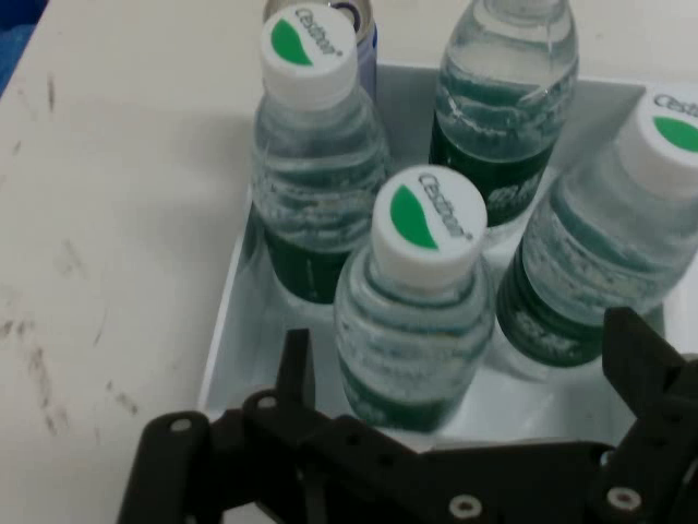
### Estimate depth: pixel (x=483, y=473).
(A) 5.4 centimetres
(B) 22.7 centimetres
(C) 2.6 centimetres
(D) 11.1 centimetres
D

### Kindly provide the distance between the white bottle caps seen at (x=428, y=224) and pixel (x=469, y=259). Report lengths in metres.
0.015 metres

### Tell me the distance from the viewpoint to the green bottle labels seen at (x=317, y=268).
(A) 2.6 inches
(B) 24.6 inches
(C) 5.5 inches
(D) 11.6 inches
D

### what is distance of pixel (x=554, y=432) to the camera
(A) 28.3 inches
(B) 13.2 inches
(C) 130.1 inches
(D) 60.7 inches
B

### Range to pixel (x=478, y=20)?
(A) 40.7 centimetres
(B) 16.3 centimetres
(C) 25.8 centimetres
C

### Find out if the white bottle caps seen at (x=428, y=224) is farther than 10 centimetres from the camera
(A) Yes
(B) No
A

